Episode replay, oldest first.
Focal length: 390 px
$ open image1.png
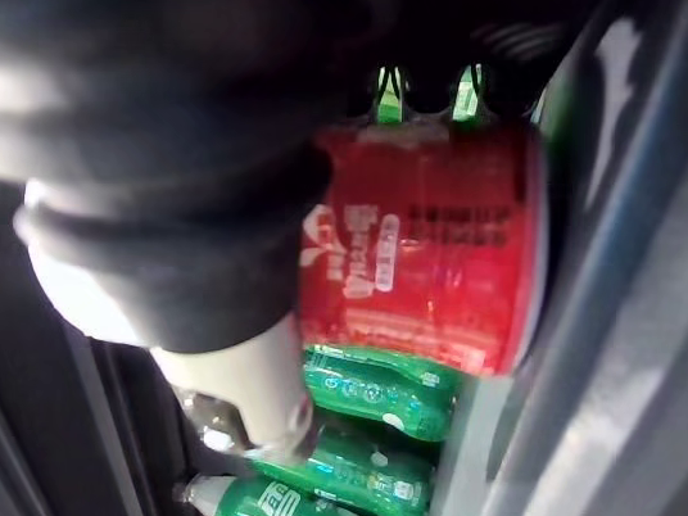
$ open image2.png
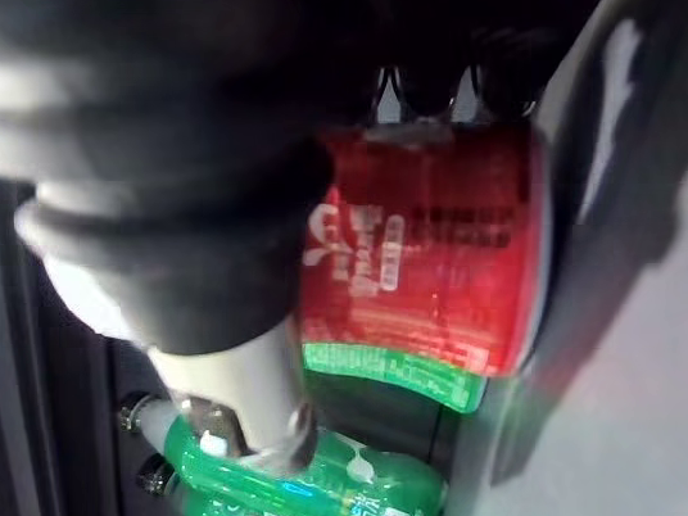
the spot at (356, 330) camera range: 95 mm
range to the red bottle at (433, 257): 88 mm
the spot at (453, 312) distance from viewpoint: 90 mm
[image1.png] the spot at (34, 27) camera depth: 40 mm
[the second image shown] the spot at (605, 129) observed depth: 85 mm
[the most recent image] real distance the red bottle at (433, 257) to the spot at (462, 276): 8 mm
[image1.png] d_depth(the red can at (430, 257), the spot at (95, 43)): 44 mm
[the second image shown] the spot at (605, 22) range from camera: 103 mm
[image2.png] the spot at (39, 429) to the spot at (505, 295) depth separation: 296 mm
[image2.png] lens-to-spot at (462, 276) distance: 88 mm
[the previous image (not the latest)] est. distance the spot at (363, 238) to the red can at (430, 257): 15 mm
